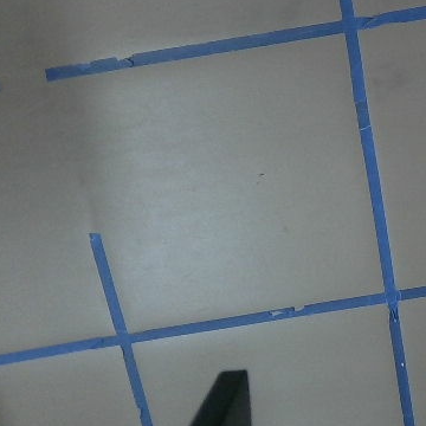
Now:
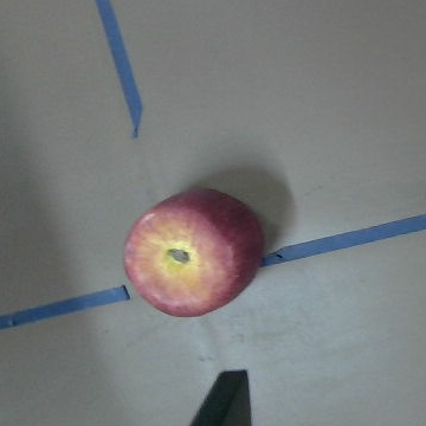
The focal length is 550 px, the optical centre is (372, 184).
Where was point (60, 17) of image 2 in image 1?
out of view
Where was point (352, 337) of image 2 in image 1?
[189, 134]
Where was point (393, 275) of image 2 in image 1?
[225, 83]
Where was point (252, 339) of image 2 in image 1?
[105, 130]
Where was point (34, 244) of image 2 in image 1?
out of view
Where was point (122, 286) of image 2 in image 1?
out of view
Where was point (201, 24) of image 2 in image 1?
out of view
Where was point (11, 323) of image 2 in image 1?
out of view
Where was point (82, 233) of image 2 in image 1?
out of view
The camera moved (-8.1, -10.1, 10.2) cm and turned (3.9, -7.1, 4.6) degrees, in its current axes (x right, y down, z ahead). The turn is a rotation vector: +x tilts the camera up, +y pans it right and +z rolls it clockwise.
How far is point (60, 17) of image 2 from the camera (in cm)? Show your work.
Same point in image 1: out of view, so can't triangulate
Depth by eye ~ 34.8 cm
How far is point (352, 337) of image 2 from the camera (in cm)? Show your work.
Same point in image 1: (189, 134)
Lens distortion: small
Without the rotation = (189, 134) rotated by (-3.9, 7.1, -4.6) degrees = (261, 184)
Disparity in y = 184 - 337 = -153 px
Pixels from centre = 184 - 184 = 0 px
Depth = (focal length * move down - pixels from centre * move ahead) / disparity = (550 * (-10.1) - 0 * 10.2) / (-153) = (-5555 - 0) / (-153) = -5555 / (-153) = 36.3 cm
